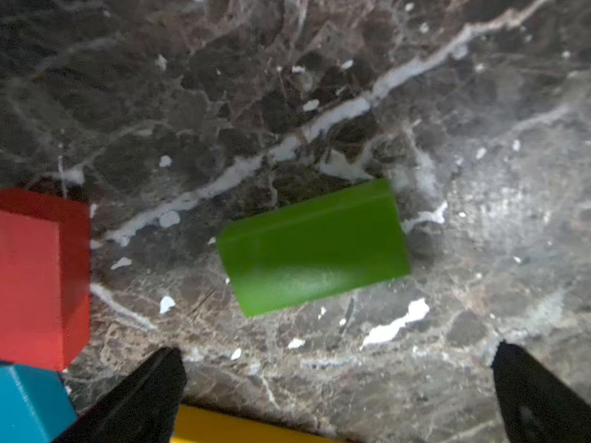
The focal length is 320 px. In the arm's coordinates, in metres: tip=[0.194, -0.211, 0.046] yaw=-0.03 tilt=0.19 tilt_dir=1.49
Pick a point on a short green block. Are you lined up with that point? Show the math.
Short green block: pixel (313, 246)
Spot straight below the gripper: (332, 289)
Offset right in the image ~ -0.006 m
Offset up in the image ~ 0.027 m
Image right, in the arm's axes = (cos(yaw), sin(yaw)) = (cos(-0.03), sin(-0.03)) = (1.000, -0.030)
Image up, in the arm's axes = (-sin(yaw), cos(yaw)) = (0.030, 1.000)
Move = offset right * image right + offset up * image up = -0.006 * (1.000, -0.030) + 0.027 * (0.030, 1.000) = (-0.005, 0.027) m
New position = tip + move = (0.194, -0.211) + (-0.005, 0.027) = (0.189, -0.184) m
Distance to move = sqrt((-0.005)**2 + 0.027**2) = 0.027 m
Lined up (within 0.02 m)? 0.027 >= 0.02, so no
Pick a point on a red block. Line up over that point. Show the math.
Red block: pixel (31, 277)
Spot straight below the gripper: (332, 289)
Offset right in the image ~ -0.104 m
Offset up in the image ~ 0.014 m
Image right, in the arm's axes = (cos(yaw), sin(yaw)) = (cos(-0.03), sin(-0.03)) = (1.000, -0.030)
Image up, in the arm's axes = (-sin(yaw), cos(yaw)) = (0.030, 1.000)
Move = offset right * image right + offset up * image up = -0.104 * (1.000, -0.030) + 0.014 * (0.030, 1.000) = (-0.104, 0.017) m
New position = tip + move = (0.194, -0.211) + (-0.104, 0.017) = (0.090, -0.194) m
Distance to move = sqrt((-0.104)**2 + 0.017**2) = 0.105 m
Already lined up (within 0.02 m)? 0.105 >= 0.02, so no
